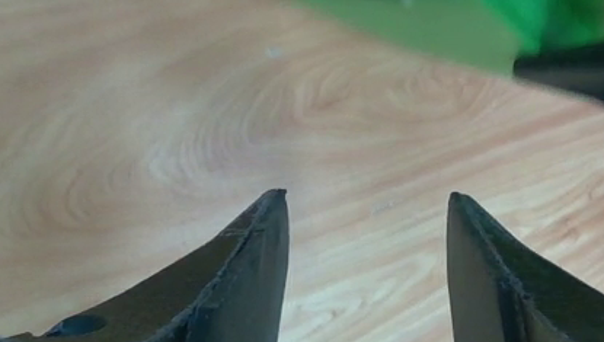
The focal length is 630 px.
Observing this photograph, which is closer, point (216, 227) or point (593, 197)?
point (216, 227)

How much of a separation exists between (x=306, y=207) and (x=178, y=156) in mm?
60

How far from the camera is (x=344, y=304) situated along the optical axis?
287 millimetres

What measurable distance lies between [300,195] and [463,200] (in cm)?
13.6

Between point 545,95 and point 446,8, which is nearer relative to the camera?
point 446,8

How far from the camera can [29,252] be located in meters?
0.23

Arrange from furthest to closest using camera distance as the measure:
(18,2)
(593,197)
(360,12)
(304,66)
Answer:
(593,197) → (304,66) → (18,2) → (360,12)

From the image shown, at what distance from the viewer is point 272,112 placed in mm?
263

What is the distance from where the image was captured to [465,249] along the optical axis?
4.69 inches

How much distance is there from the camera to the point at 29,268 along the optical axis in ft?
0.75

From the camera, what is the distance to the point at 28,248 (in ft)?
0.74

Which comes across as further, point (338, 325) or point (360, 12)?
point (338, 325)

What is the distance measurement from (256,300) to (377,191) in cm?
18.7

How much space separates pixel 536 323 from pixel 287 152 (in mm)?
198

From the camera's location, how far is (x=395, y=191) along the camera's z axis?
0.29 meters

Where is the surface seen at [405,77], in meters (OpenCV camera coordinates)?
(0.049, -0.044, 0.292)

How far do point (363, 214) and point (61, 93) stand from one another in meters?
0.14

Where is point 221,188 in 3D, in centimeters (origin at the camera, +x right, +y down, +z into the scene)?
(-3.1, 0.7, 25.6)

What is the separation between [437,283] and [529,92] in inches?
4.52

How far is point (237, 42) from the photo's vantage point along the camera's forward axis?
253 millimetres

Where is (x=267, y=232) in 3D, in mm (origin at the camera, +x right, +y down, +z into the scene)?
(-6, 11, 117)

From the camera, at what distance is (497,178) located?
0.32 m

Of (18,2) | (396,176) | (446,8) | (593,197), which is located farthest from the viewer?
(593,197)
